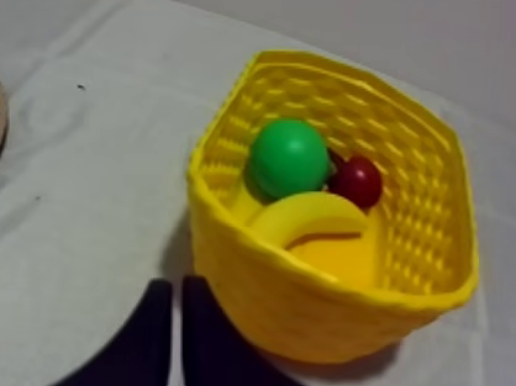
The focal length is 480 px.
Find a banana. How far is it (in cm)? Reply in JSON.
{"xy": [314, 212], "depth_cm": 34.8}
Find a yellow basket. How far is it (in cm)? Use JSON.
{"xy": [316, 318], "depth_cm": 23.2}
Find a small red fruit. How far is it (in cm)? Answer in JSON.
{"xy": [357, 180], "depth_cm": 37.2}
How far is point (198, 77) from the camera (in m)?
0.496
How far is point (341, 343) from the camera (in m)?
0.247
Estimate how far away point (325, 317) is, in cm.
22.7
